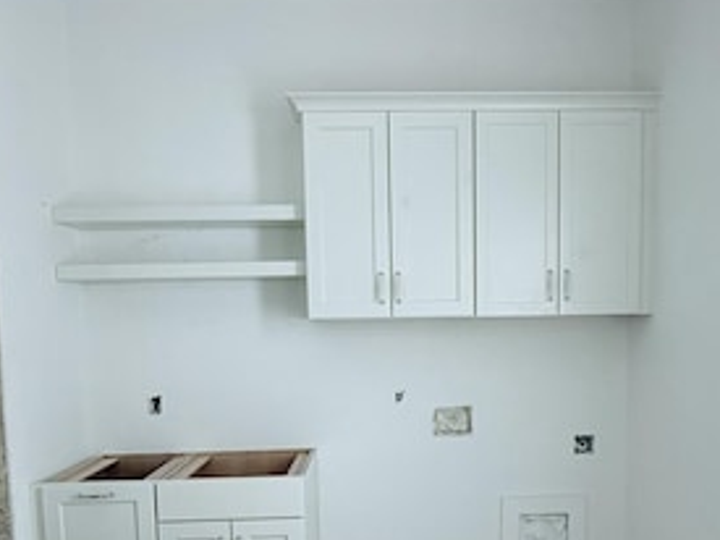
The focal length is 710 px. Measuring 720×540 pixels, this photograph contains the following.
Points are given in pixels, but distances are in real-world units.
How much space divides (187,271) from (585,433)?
6.68ft

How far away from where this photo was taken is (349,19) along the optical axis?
3512 mm

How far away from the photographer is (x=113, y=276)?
3190 mm

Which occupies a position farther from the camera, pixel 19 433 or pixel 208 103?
pixel 208 103

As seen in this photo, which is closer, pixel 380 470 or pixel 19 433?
pixel 19 433

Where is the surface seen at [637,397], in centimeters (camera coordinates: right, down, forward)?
(133, 62, 324)

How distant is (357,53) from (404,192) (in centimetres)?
79

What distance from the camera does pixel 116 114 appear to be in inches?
138

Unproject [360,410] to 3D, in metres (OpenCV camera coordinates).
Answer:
(0.01, 0.70, 3.38)

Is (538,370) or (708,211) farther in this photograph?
(538,370)

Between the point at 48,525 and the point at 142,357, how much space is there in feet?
2.94

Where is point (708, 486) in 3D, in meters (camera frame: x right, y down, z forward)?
(1.31, 0.82, 2.49)

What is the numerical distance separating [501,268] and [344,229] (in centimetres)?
71

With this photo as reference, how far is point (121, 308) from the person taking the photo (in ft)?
11.2

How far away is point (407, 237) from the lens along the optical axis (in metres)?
3.12

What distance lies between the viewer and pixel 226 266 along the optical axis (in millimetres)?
3188

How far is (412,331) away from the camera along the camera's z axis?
339cm

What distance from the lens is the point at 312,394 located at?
3.39 metres

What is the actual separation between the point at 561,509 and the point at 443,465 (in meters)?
0.63

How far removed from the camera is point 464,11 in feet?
11.6

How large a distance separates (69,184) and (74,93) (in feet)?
1.40
